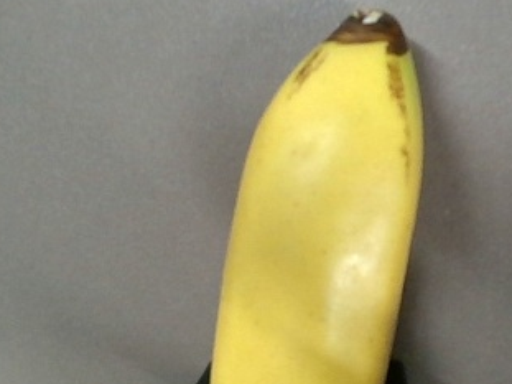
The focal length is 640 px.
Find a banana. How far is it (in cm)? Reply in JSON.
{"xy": [331, 175], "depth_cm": 11.6}
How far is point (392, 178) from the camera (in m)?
0.119
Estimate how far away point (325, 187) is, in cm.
11.7
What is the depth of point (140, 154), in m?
0.158
